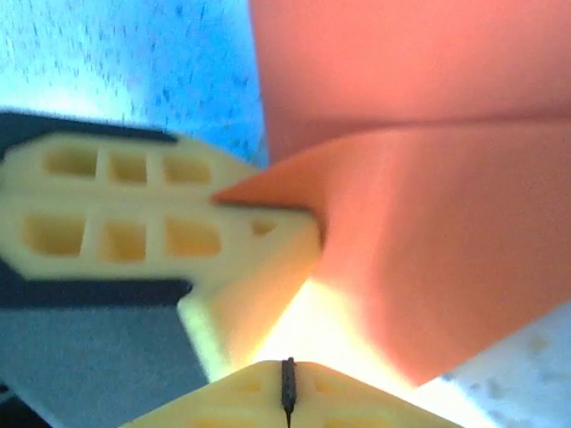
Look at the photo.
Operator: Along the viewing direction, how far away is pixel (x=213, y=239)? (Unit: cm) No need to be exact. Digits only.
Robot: 9
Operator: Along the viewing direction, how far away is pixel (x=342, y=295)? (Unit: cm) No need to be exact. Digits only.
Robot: 11
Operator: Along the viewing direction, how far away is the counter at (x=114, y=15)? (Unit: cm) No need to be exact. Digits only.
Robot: 17
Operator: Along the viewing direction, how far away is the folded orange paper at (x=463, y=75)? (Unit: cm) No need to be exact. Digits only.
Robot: 8
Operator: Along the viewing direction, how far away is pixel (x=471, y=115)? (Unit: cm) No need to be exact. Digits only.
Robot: 8
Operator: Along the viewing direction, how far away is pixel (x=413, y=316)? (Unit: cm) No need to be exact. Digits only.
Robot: 10
